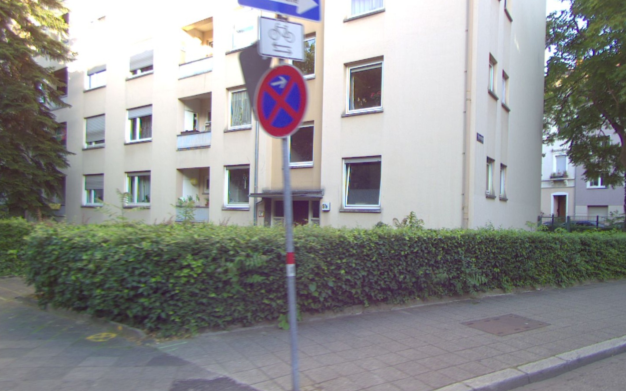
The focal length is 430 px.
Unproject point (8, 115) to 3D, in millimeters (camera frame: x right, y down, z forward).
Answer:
(-12993, -3290, 19006)

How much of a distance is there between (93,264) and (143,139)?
49.1 ft

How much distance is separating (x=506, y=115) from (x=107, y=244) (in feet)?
42.3

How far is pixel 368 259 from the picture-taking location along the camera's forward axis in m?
6.45

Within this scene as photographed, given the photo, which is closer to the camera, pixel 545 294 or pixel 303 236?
pixel 303 236

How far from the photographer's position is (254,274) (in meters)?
5.39

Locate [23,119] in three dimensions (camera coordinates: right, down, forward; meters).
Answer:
(-12.13, -3.03, 18.66)

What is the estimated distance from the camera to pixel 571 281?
9.30 meters

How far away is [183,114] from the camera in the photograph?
1835cm

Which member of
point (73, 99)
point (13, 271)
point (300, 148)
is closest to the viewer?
point (13, 271)

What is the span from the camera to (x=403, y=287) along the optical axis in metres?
6.99

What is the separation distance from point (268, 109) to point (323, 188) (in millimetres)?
9787

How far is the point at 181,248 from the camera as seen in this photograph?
16.5 feet

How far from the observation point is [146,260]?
4.87 metres

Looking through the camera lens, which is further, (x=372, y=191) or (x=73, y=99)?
(x=73, y=99)

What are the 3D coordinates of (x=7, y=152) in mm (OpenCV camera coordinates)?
(-12460, -1680, 18076)

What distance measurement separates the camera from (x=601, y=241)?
10.3 metres

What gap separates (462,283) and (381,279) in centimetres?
203

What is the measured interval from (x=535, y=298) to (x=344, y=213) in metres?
6.41

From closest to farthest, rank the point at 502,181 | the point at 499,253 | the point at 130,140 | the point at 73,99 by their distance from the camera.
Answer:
1. the point at 499,253
2. the point at 502,181
3. the point at 130,140
4. the point at 73,99

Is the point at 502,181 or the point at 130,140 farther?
the point at 130,140

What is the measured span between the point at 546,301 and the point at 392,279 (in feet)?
8.97

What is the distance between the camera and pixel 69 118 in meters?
23.1
